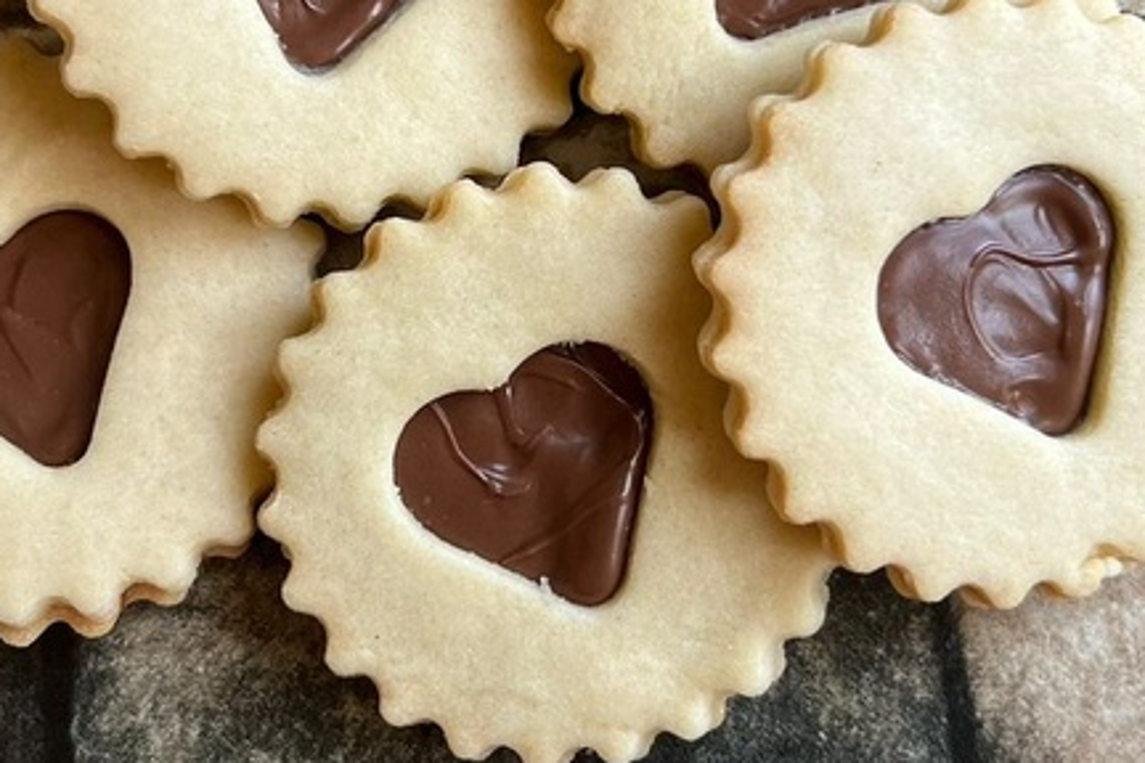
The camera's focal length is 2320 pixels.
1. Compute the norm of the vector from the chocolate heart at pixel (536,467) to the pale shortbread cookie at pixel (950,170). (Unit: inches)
2.2 inches
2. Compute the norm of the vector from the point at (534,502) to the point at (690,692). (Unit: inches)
1.1 inches
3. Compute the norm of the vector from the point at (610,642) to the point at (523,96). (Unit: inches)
2.4 inches
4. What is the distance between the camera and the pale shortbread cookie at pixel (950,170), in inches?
9.8 inches
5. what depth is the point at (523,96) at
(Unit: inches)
10.4 inches
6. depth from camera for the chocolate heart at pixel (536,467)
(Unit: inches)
10.1 inches
